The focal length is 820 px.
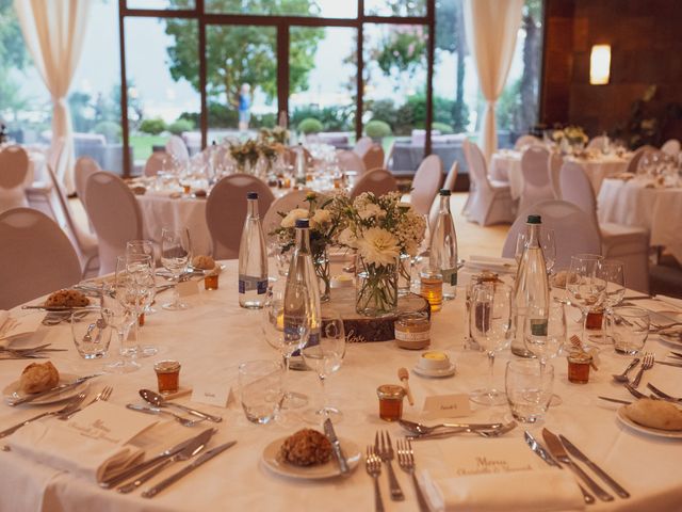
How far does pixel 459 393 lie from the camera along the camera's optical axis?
1.88m

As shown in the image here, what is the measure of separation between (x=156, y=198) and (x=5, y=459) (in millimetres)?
4246

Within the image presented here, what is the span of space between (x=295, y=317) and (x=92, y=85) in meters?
10.4

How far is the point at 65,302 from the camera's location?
8.21ft

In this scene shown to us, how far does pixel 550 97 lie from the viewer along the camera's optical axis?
1238 centimetres

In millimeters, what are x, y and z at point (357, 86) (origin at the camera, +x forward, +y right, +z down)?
(11914, 240, -2458)

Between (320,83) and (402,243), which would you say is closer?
(402,243)

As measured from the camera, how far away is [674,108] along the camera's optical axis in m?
10.8

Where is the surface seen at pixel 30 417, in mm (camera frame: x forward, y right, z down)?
(1758, -667, 347)

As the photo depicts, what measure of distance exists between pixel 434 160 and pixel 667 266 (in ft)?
7.52

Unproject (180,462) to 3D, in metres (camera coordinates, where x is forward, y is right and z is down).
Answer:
(1.56, -0.30, 0.39)

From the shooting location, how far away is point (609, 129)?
11797 millimetres

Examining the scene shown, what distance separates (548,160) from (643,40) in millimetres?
3788

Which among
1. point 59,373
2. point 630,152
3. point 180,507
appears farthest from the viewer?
point 630,152

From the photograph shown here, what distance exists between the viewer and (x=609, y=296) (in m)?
2.49

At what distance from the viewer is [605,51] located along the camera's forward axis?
10969 mm

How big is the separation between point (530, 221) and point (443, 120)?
10509 mm

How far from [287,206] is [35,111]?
8.62 meters

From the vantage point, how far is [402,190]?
2.66m

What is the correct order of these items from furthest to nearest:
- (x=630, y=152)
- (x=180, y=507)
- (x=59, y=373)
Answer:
(x=630, y=152)
(x=59, y=373)
(x=180, y=507)

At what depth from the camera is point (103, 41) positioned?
36.7ft

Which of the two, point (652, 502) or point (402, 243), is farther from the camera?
point (402, 243)

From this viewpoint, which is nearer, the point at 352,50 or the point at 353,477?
the point at 353,477
